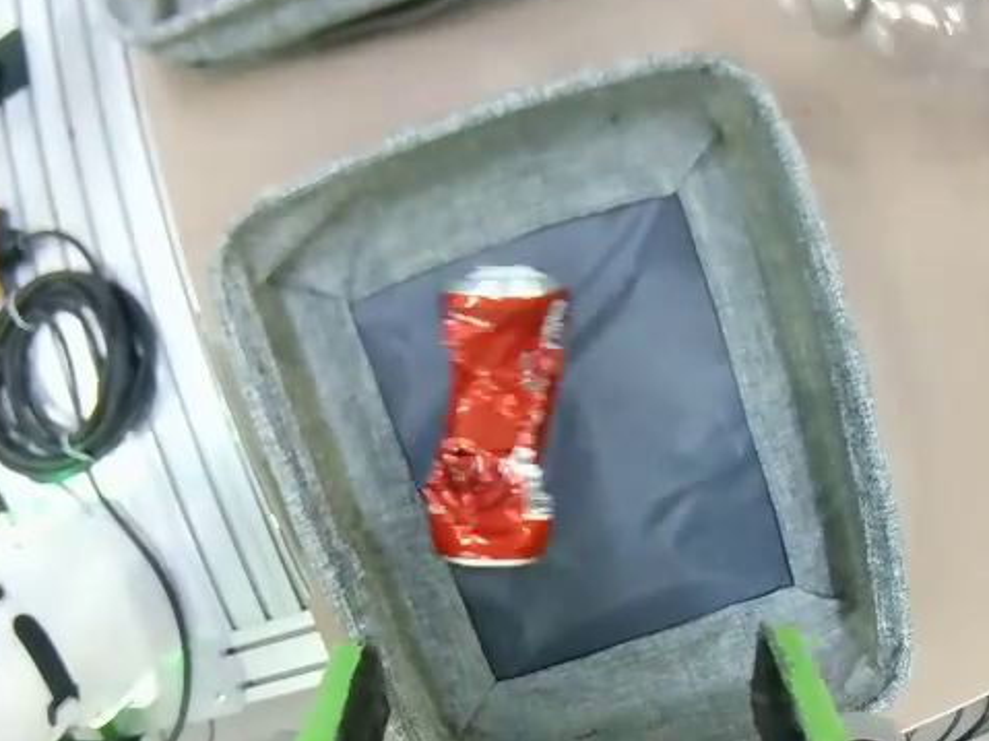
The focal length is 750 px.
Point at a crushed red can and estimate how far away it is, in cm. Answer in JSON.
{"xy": [502, 314], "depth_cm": 29.0}
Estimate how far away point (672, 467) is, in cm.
34.9
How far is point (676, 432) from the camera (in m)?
0.35
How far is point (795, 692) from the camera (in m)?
0.11
